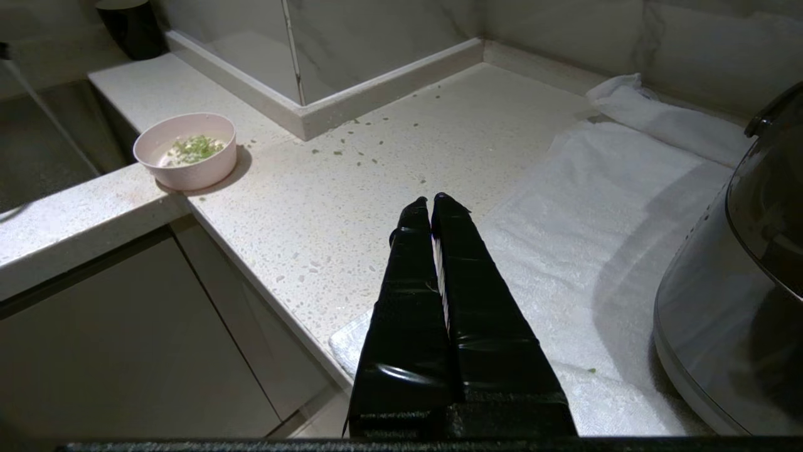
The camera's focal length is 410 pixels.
the pale pink bowl at 193,176 breadth ... 115 mm.
